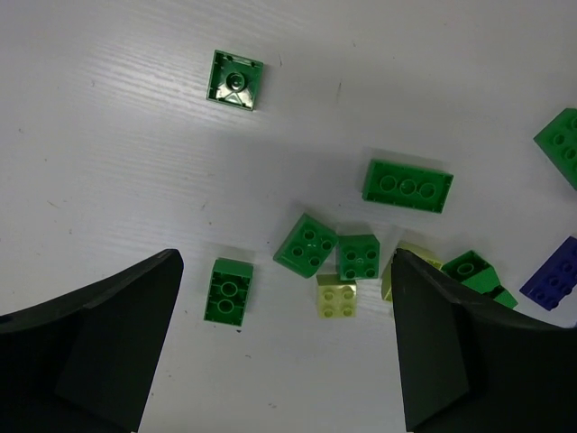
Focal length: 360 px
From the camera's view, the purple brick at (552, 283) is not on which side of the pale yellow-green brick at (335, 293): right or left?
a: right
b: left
b
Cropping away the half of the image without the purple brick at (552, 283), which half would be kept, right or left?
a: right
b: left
a
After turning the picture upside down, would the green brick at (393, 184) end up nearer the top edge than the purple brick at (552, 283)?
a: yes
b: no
b
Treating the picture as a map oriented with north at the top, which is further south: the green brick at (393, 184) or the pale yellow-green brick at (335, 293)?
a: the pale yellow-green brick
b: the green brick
a
